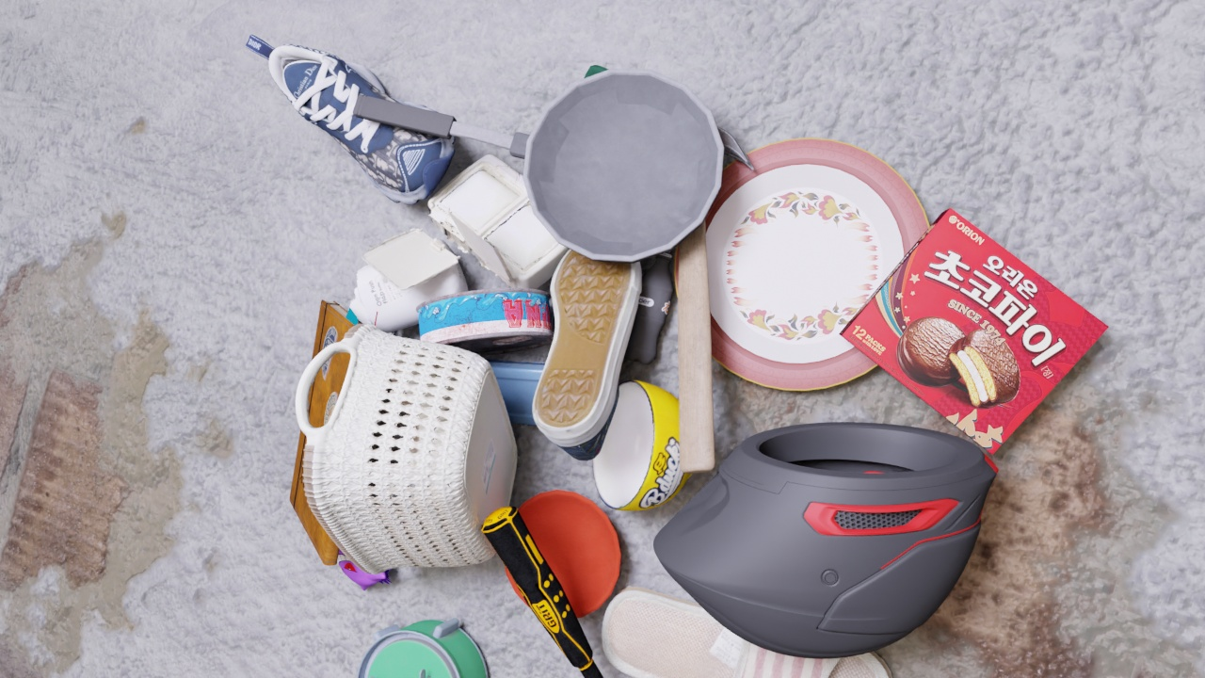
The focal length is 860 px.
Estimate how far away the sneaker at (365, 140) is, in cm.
88.3
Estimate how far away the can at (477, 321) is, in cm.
83.5
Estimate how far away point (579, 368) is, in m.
0.754
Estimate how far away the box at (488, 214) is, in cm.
83.0
